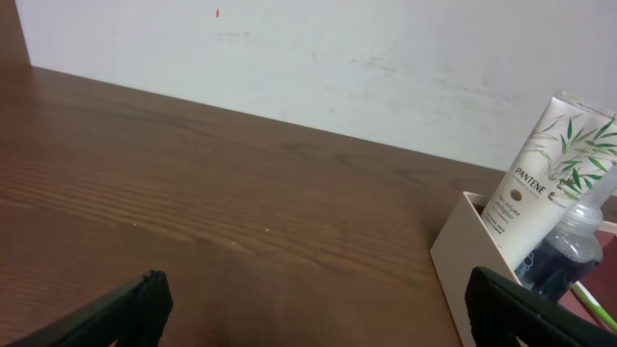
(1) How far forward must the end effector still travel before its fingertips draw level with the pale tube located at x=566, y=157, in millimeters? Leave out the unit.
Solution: 148
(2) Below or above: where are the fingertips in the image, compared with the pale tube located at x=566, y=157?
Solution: below
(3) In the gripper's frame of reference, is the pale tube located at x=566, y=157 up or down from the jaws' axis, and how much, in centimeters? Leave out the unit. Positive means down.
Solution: 2.0
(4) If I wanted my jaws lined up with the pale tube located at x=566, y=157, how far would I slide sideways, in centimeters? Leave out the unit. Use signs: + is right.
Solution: 19.5
